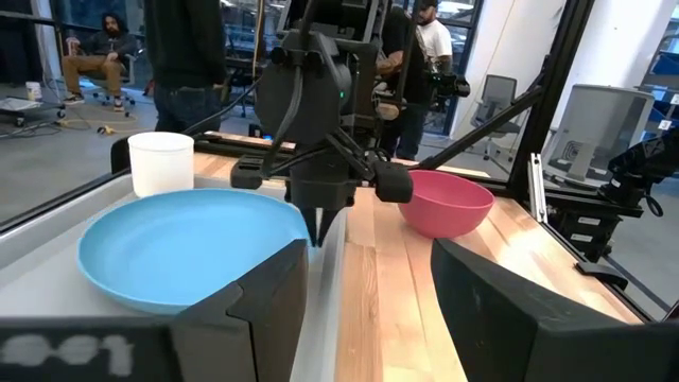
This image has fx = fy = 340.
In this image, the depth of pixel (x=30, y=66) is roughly 3.67 m.
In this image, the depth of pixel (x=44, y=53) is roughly 3.80 m.
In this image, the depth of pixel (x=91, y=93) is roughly 4.37 m.
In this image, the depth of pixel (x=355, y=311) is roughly 0.36 m.
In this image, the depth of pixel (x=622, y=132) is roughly 2.17 m.
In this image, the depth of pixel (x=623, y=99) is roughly 2.14 m.
